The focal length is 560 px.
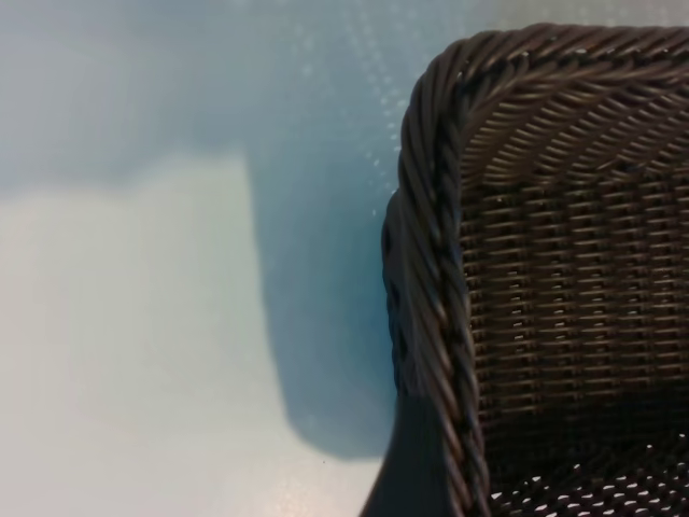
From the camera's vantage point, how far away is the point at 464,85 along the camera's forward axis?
13.7 cm

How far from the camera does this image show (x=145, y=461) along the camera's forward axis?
21.1 centimetres

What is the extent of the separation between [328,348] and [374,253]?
0.042m

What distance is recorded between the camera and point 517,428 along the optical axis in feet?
0.708

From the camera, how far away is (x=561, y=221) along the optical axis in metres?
0.214

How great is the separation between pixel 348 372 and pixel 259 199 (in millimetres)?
77

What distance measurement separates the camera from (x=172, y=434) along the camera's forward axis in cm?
21.2

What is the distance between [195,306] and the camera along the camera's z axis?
0.692 ft

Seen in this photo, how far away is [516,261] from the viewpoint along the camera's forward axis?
21.2cm

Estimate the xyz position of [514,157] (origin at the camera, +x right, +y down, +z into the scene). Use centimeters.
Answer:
(5.7, -3.0, 19.6)

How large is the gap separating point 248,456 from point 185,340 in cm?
5.2

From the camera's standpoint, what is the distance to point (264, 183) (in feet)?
0.698

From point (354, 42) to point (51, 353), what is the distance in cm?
16.2

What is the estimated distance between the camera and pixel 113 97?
20.2cm

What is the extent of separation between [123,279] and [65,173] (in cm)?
4.3

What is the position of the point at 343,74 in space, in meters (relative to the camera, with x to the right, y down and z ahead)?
(-0.003, -0.066, 0.216)

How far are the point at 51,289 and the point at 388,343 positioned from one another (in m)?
0.128

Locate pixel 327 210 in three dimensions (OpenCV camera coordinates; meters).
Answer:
(-0.009, -0.013, 0.218)
